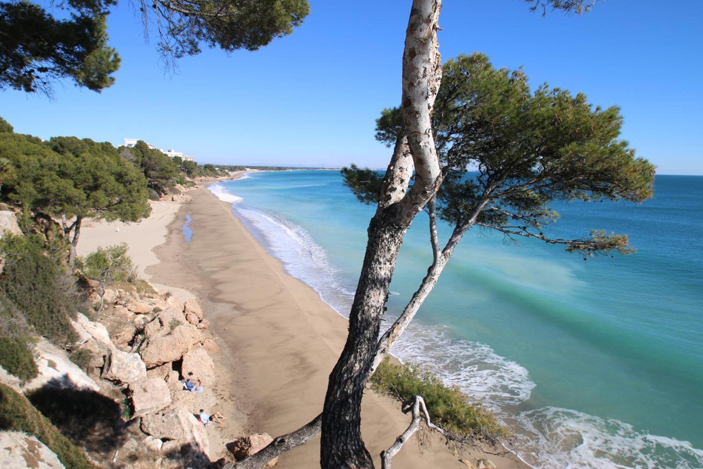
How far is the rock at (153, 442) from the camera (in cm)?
459.4
